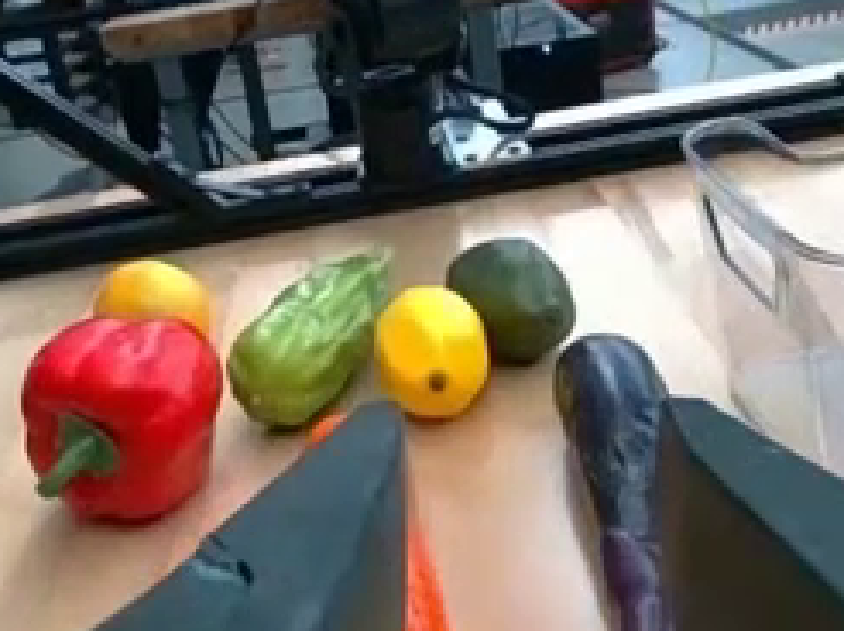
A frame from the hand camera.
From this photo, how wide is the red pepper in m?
approximately 0.071 m
